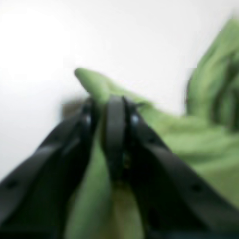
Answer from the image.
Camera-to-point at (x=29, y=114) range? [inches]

4.7

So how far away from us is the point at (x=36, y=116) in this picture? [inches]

4.7

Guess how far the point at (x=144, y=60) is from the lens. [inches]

6.7

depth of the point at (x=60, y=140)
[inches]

3.3

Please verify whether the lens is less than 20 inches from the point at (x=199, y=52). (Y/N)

Y.

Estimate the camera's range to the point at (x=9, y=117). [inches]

4.4

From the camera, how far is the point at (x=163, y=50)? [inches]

7.2

